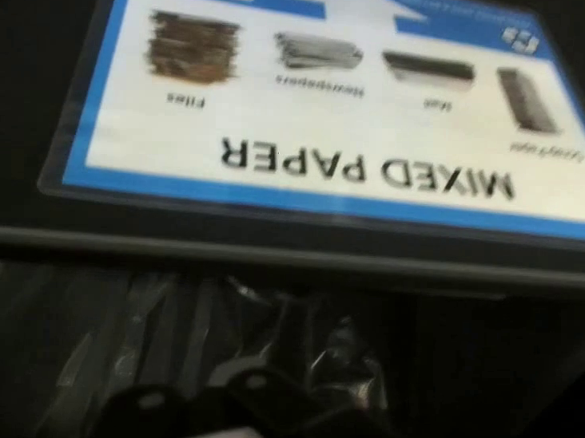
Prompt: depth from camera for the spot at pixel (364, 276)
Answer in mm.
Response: 248 millimeters

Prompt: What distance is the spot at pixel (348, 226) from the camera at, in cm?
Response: 25.2 centimeters

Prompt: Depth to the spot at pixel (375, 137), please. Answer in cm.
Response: 29.3 centimeters

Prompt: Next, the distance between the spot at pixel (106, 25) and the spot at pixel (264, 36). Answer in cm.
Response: 7.9 centimeters

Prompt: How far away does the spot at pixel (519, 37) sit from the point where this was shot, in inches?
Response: 15.4 inches

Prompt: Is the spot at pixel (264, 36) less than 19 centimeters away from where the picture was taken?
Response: no

